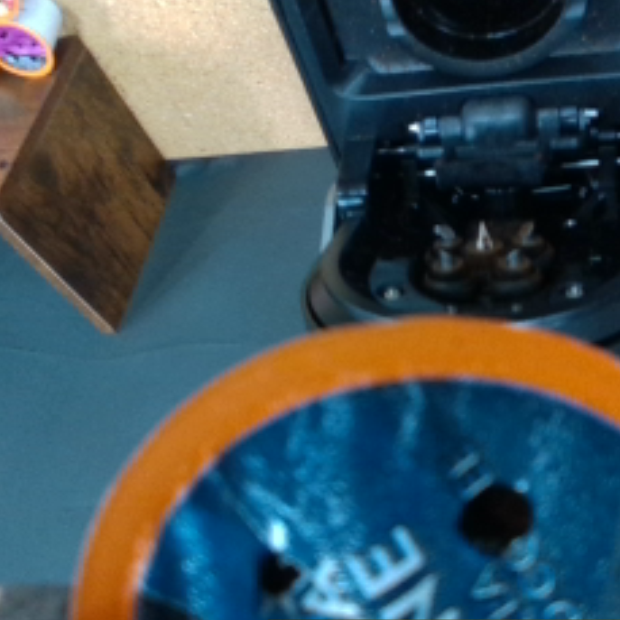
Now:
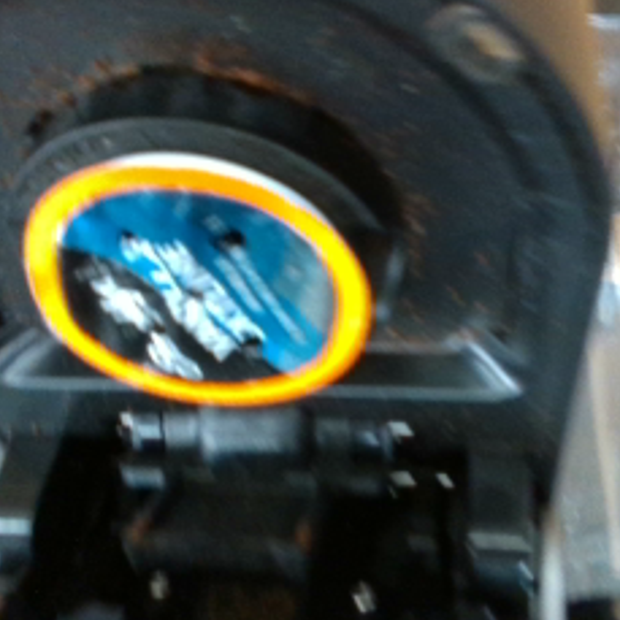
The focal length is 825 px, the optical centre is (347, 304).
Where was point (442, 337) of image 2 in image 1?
[618, 40]
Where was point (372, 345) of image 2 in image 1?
[571, 51]
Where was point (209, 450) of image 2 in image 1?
[469, 133]
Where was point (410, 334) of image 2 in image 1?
[596, 40]
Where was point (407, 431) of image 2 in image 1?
[595, 114]
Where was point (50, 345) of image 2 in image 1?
[371, 75]
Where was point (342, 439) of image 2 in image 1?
[553, 121]
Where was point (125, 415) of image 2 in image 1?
[413, 126]
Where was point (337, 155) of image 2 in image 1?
out of view
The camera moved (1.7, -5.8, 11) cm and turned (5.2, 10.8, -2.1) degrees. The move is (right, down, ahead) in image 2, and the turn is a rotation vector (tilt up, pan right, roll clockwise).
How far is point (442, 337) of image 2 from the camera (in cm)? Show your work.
In image 1: (618, 40)
Lens distortion: small
Without the rotation = (618, 40) rotated by (-5.2, -10.8, 2.1) degrees = (457, 136)
Parallax in y = 136 - 337 = -201 px
Pixels from centre = 136 - 304 = -168 px
Depth = (focal length * move down - pixels from centre * move ahead) / parallax = (825 * (-5.8) - (-168) * 11) / (-201) = (-4785 - (-1848)) / (-201) = -2937 / (-201) = 14.6 cm
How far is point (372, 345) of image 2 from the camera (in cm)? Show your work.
In image 1: (571, 51)
Lens distortion: small
Without the rotation = (571, 51) rotated by (-5.2, -10.8, 2.1) degrees = (414, 143)
Parallax in y = 143 - 345 = -202 px
Pixels from centre = 143 - 304 = -161 px
Depth = (focal length * move down - pixels from centre * move ahead) / parallax = (825 * (-5.8) - (-161) * 11) / (-202) = (-4785 - (-1771)) / (-202) = -3014 / (-202) = 14.9 cm
